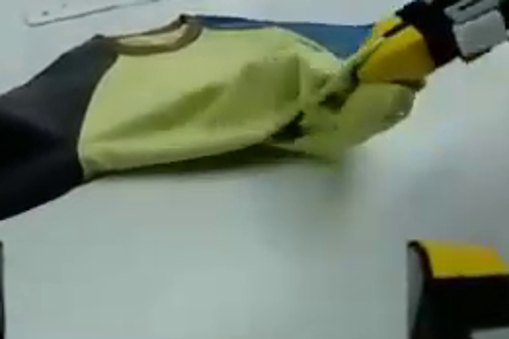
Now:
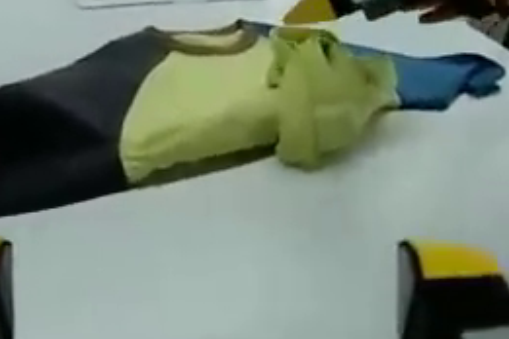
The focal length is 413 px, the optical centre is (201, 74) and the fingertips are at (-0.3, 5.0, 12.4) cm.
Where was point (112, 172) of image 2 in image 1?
[78, 175]
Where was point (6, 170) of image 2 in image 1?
out of view
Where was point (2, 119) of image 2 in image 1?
out of view
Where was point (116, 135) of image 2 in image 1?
[76, 142]
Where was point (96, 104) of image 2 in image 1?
[56, 115]
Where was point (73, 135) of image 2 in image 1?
[39, 146]
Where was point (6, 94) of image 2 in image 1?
out of view
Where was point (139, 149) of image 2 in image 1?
[101, 152]
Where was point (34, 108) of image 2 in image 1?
[0, 125]
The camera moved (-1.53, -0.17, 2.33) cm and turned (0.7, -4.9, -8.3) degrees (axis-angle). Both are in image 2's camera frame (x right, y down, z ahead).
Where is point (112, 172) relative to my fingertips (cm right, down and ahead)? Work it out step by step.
Match in image 1: (78, 175)
Lens distortion: too large to triangulate
Depth by eye ≈ 25.3 cm
Right of the camera ≈ -5.7 cm
Down from the camera ≈ 6.3 cm
From the fingertips = (right, down, depth) - fingertips = (-5.7, 6.3, 25.3) - (-0.3, 5.0, 12.4) = (-5.4, 1.3, 12.9) cm
If I closed now, would that point be between the fingertips? no
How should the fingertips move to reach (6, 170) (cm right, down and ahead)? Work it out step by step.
Match in image 1: out of view, so can't triangulate
Depth by eye ≈ 22.9 cm
Right of the camera ≈ -12.0 cm
Down from the camera ≈ 5.9 cm
From the fingertips = (right, down, depth) - fingertips = (-12.0, 5.9, 22.9) - (-0.3, 5.0, 12.4) = (-11.7, 0.9, 10.5) cm
If I closed now, would that point be between the fingertips? no
